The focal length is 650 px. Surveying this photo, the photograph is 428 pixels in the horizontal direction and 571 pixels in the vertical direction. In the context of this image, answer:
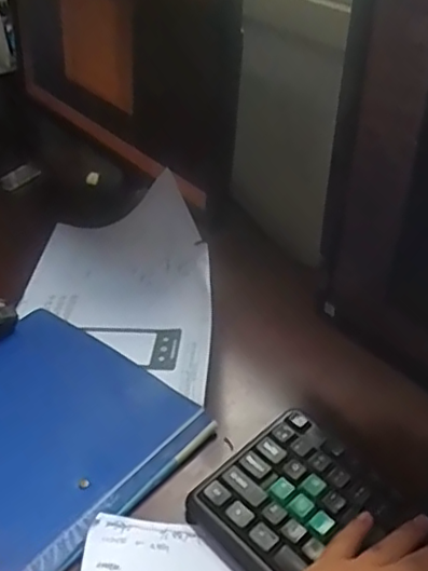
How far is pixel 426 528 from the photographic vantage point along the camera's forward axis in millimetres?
452

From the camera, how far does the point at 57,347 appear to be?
62.7 cm

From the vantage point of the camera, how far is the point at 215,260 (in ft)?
2.33

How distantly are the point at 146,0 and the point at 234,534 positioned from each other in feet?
1.66

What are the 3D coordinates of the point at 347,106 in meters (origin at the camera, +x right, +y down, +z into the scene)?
(0.096, -0.129, 0.468)

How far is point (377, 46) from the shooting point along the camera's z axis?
0.42m

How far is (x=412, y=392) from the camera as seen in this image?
0.57 m

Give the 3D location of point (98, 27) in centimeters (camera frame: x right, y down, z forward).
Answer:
(-13.3, -29.7, 73.6)

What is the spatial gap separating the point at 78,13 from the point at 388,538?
23.72 inches

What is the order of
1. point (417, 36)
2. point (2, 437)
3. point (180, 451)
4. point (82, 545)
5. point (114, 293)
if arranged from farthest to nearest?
point (114, 293) → point (2, 437) → point (180, 451) → point (82, 545) → point (417, 36)

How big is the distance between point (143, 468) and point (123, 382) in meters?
0.10

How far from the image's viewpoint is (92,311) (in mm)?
669

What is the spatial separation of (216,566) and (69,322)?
0.921 feet

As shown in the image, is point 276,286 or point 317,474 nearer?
point 317,474

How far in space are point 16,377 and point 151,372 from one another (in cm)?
12.9

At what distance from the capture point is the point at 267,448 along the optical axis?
20.51 inches

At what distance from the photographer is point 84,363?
614 mm

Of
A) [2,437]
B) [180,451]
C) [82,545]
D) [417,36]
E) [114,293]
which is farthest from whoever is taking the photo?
[114,293]

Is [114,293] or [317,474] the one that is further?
[114,293]

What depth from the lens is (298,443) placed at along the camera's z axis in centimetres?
52.7

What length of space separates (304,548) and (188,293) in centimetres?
28.4

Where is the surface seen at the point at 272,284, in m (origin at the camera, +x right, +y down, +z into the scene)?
(0.066, -0.001, 0.746)

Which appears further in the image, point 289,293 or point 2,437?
point 289,293
